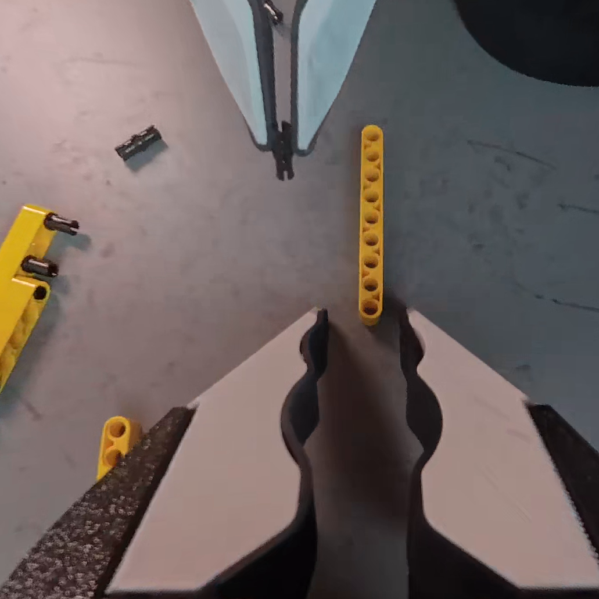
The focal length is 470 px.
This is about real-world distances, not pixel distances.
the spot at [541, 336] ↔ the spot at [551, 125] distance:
84mm
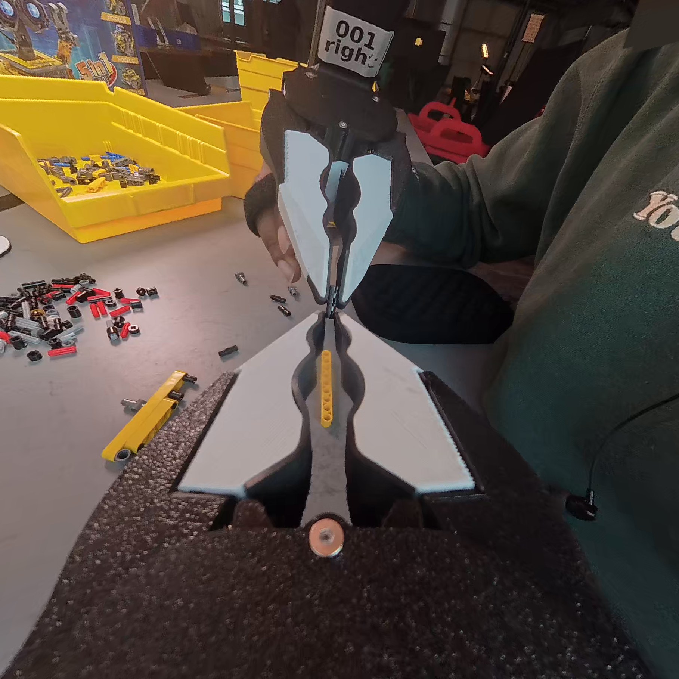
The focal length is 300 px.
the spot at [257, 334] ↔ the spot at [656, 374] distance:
267mm
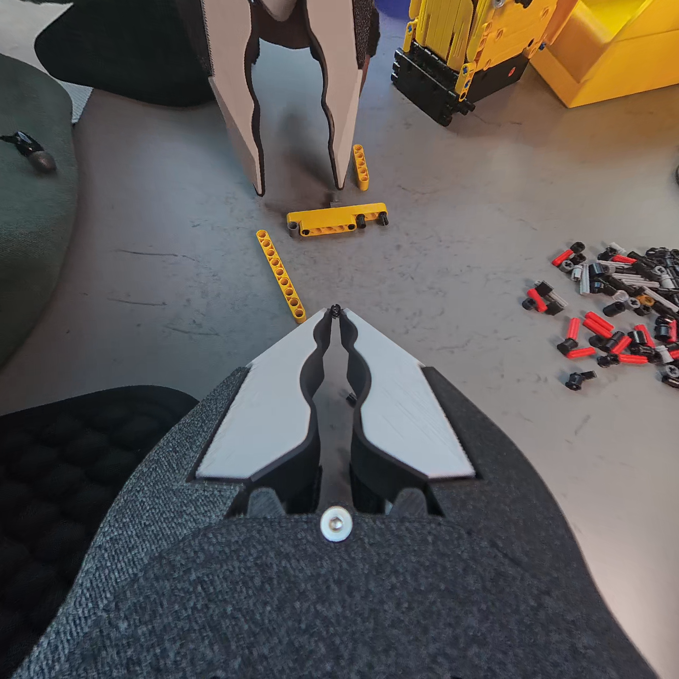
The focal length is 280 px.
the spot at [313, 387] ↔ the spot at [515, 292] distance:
159mm
